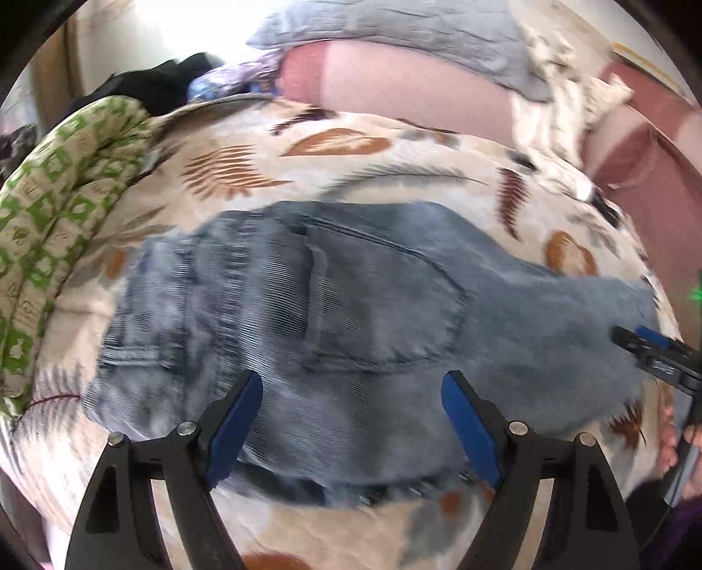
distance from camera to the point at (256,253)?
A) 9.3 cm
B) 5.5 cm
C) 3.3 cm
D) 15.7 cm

D

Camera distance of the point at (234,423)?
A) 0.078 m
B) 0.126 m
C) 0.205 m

A

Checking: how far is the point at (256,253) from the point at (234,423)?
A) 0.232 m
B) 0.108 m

B

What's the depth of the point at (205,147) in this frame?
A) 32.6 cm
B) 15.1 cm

A

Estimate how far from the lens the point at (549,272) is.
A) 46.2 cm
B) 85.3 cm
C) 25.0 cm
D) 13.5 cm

C

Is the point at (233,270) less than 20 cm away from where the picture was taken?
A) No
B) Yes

B

